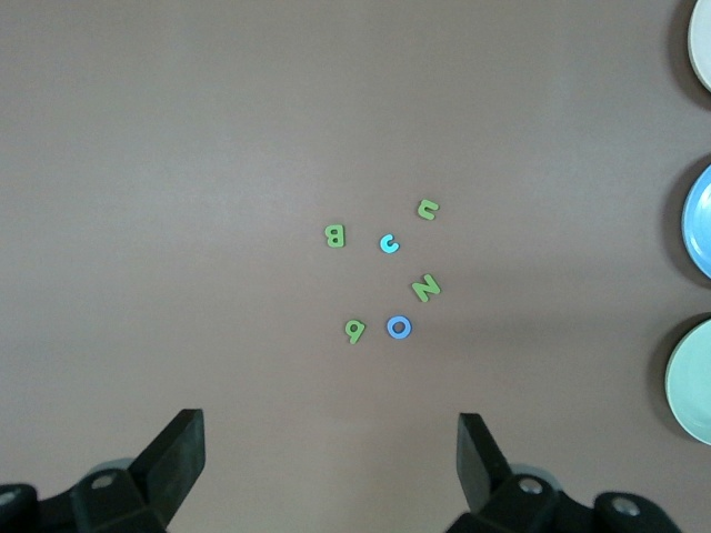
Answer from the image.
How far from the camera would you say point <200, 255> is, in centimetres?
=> Estimated at 61.5 centimetres.
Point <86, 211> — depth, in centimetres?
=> Maybe 61.1 centimetres.
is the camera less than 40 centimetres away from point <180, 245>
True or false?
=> False
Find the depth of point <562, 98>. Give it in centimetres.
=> Point <562, 98> sits about 57.9 centimetres away.
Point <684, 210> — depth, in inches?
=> Close to 22.6 inches.
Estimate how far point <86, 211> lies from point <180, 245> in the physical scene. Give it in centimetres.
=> My estimate is 14.4 centimetres.
